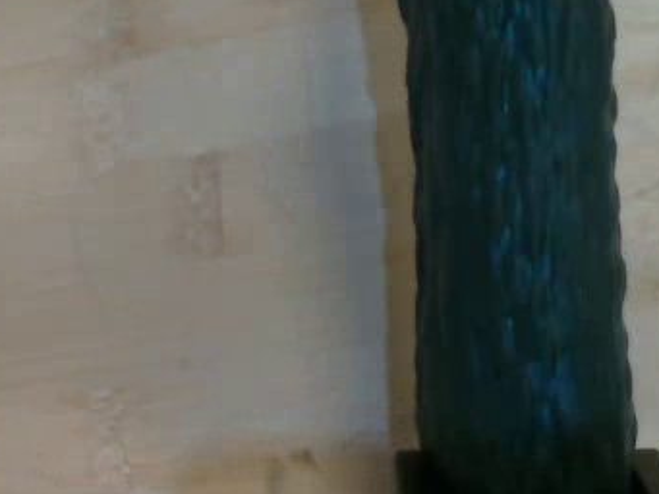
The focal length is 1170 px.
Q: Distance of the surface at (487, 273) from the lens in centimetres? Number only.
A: 16.8
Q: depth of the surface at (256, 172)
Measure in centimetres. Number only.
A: 25.4
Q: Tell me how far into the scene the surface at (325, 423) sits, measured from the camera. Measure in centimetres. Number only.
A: 24.2
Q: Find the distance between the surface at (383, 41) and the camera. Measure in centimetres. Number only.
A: 25.5
